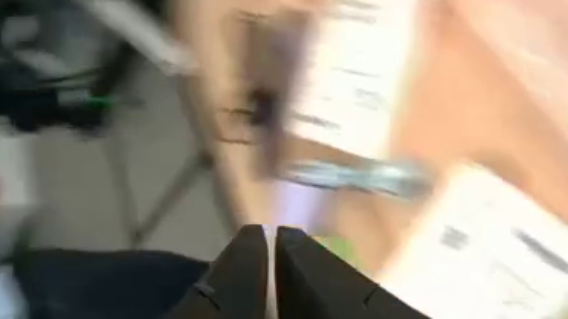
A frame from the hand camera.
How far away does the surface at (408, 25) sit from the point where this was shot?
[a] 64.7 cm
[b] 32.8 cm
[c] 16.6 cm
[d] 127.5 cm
b
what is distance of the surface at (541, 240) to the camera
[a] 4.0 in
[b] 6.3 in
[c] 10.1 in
c
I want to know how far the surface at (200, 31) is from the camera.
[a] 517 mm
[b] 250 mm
a
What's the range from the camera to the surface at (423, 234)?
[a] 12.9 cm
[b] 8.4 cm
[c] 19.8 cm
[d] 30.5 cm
d
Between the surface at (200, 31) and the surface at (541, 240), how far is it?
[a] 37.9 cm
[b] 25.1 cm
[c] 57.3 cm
a
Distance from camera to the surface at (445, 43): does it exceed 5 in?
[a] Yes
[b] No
a
